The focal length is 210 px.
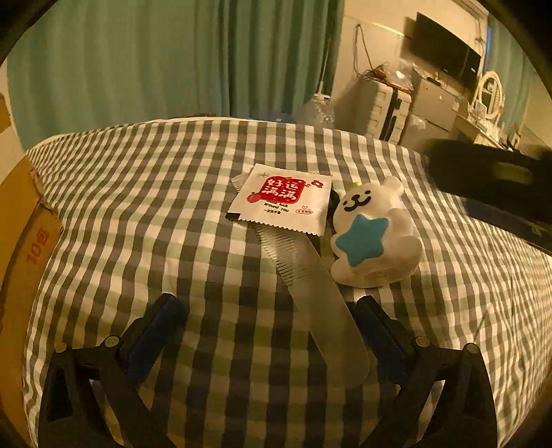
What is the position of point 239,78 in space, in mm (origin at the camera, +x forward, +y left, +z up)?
(1360, 243, 1248)

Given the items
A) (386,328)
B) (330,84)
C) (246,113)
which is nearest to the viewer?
(386,328)

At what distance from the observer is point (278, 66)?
127.7cm

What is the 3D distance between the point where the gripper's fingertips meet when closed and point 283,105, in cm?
179.2

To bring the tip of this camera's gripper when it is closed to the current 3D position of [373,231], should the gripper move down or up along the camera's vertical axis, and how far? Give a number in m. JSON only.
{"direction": "up", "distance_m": 0.036}

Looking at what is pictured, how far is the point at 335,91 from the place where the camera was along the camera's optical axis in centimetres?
131.6

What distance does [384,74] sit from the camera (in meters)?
0.930

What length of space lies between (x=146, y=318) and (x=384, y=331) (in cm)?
9.7

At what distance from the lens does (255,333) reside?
0.093 m

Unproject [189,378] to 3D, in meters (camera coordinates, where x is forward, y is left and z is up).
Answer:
(0.075, 0.037, -0.067)

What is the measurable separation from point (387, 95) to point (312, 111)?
1.651 feet

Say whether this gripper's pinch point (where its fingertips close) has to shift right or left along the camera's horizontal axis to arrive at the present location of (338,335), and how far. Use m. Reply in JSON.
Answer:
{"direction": "right", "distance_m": 0.033}

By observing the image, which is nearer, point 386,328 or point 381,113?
point 386,328

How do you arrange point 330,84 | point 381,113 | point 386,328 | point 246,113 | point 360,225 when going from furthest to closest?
point 246,113, point 330,84, point 381,113, point 360,225, point 386,328

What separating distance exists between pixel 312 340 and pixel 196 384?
2.30 inches

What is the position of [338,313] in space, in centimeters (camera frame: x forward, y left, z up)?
(9.7, -3.4, -4.0)

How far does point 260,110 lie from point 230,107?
0.262 meters

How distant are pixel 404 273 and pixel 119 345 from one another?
0.125 meters

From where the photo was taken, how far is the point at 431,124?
972mm

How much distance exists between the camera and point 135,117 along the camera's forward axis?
26.36 inches

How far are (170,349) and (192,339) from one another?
0.013 meters

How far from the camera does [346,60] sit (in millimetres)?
1109

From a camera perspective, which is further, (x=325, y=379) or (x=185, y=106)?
(x=185, y=106)

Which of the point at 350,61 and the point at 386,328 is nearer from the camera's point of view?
the point at 386,328

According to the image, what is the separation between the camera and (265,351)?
0.087m

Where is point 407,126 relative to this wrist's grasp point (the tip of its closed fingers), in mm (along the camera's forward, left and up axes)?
(913, -899, 730)

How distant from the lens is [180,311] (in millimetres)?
93
